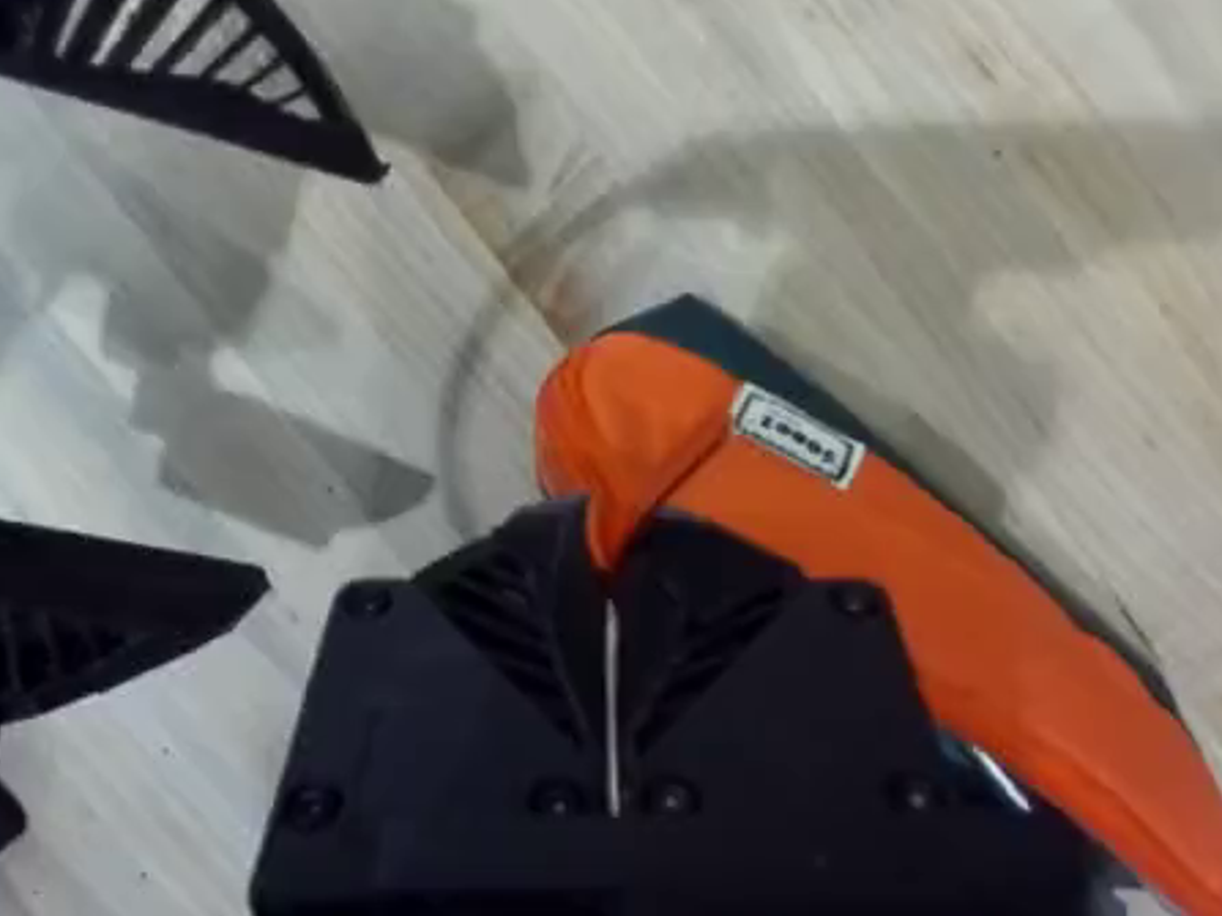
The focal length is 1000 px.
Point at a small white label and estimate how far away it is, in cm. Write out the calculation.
Location: (769, 422)
Endpoints: (736, 404), (857, 468)
Span in pixels = sqrt((857 - 736)^2 + (468 - 404)^2) = 137 px
Real span: about 3.6 cm
Depth = focal length * real span / span in pixels = 1000 * 3.6 / 137 = 26.3 cm
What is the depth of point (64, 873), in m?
0.40
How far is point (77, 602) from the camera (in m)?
0.21
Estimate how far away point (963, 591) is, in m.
0.24
